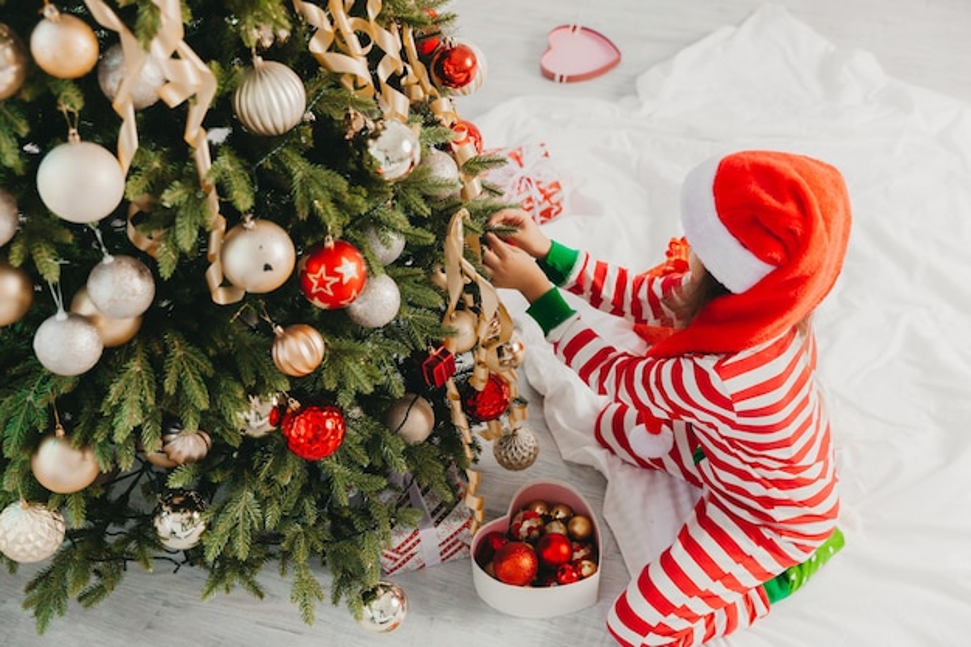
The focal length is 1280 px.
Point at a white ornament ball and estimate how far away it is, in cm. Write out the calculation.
Location: (81, 182)
Edge pixels: (38, 169), (123, 193)
Apparent span = sqrt((123 - 38)^2 + (193 - 169)^2) = 88 px
Actual span ≈ 8.5 cm
Depth = focal length * actual span / apparent span = 1280 * 8.5 / 88 = 123.6 cm
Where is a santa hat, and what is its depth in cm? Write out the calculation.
Location: (760, 245)
Edge pixels: (717, 351), (798, 155)
Apparent span = sqrt((798 - 717)^2 + (351 - 155)^2) = 212 px
Actual span ≈ 24.7 cm
Depth = focal length * actual span / apparent span = 1280 * 24.7 / 212 = 149.1 cm
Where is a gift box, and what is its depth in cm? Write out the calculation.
Location: (535, 595)
Edge pixels: (523, 616), (552, 481)
Apparent span = sqrt((552 - 523)^2 + (616 - 481)^2) = 138 px
Actual span ≈ 19.5 cm
Depth = focal length * actual span / apparent span = 1280 * 19.5 / 138 = 180.9 cm
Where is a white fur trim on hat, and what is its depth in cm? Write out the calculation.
Location: (715, 233)
Edge pixels: (687, 174), (743, 290)
Apparent span = sqrt((743 - 687)^2 + (290 - 174)^2) = 129 px
Actual span ≈ 15.4 cm
Depth = focal length * actual span / apparent span = 1280 * 15.4 / 129 = 152.8 cm
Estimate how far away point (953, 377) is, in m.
2.020
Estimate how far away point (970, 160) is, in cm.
239.4
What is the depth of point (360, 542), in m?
1.744
